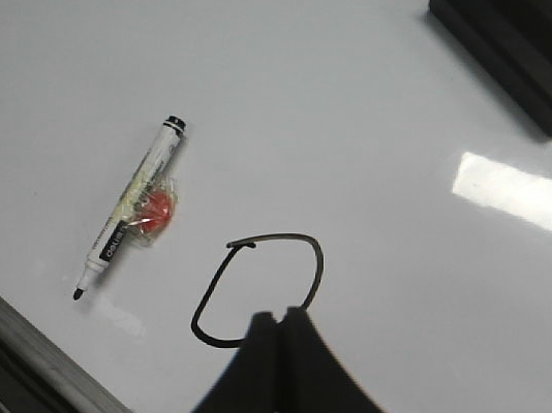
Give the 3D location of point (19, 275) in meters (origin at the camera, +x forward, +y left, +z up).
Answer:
(0.369, 0.185, -0.049)

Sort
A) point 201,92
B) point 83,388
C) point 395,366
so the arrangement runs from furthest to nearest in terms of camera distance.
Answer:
point 201,92 → point 83,388 → point 395,366

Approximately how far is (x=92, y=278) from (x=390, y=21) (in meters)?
0.277

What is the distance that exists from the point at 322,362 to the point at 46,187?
14.11 inches

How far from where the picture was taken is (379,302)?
0.311 metres

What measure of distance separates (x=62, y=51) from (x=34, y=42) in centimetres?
3.1

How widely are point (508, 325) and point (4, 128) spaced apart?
1.308ft

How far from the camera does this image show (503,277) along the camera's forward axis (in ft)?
0.976

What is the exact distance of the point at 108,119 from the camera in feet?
1.317

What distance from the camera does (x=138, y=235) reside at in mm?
353

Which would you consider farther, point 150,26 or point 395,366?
point 150,26

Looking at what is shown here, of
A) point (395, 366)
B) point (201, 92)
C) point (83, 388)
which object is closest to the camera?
point (395, 366)

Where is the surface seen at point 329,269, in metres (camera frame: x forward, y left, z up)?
(0.325, -0.034, -0.041)

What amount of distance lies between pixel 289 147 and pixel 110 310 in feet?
0.550

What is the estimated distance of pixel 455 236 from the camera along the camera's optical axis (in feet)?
1.023

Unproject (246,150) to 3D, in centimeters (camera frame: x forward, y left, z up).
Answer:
(36.6, 2.1, 4.1)

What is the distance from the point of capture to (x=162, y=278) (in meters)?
0.349

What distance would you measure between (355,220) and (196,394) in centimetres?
15.0

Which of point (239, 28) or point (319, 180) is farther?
point (239, 28)

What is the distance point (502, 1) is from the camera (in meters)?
0.324

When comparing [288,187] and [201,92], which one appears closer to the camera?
[288,187]

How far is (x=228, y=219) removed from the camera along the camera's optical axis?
0.352 m

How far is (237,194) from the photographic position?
357 mm
